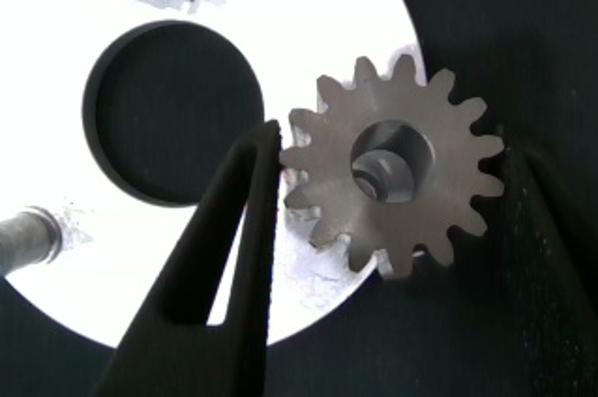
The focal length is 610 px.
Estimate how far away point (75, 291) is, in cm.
17.0
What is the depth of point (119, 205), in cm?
16.6
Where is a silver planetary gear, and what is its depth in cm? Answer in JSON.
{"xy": [390, 152], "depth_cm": 13.6}
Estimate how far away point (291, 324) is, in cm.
16.8
